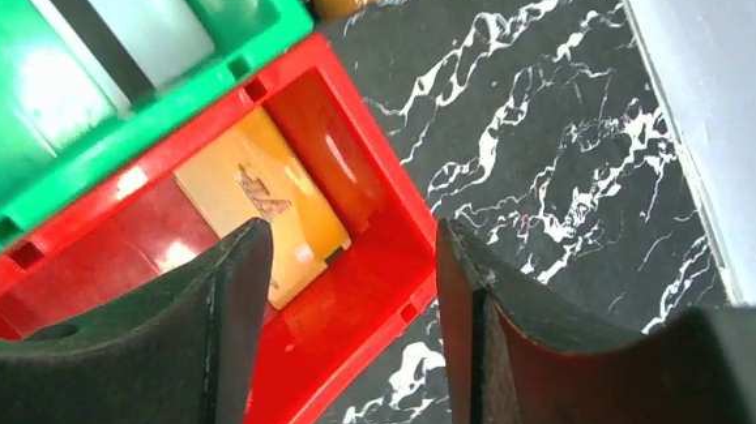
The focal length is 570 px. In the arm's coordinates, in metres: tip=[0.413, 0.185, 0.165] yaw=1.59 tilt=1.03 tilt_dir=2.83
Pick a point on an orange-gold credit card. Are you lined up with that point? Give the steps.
Orange-gold credit card: pixel (246, 180)
Going straight down, the gripper lands at: (217, 218)
Error right in the image ~ 0.013 m
Error up in the image ~ 0.019 m
Image right, in the arm's axes = (cos(yaw), sin(yaw)) = (cos(1.59), sin(1.59)) = (-0.019, 1.000)
Image up, in the arm's axes = (-sin(yaw), cos(yaw)) = (-1.000, -0.019)
Move = error right * image right + error up * image up = 0.013 * (-0.019, 1.000) + 0.019 * (-1.000, -0.019) = (-0.019, 0.013) m
Target = tip + move = (0.413, 0.185) + (-0.019, 0.013) = (0.394, 0.198) m
Distance to move = sqrt((-0.019)**2 + 0.013**2) = 0.023 m
Lined up (within 0.02 m)? 0.023 >= 0.02, so no
